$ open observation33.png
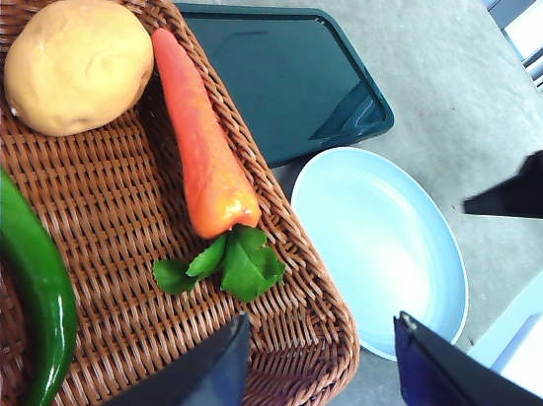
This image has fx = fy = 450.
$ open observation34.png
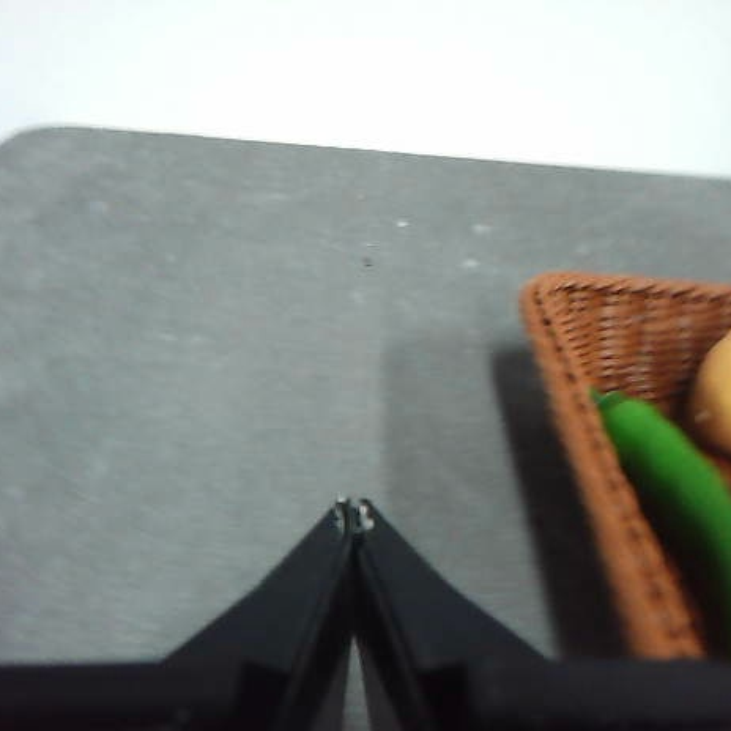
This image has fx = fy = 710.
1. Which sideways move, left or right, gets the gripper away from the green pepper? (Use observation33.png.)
right
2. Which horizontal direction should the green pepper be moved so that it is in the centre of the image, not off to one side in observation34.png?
left
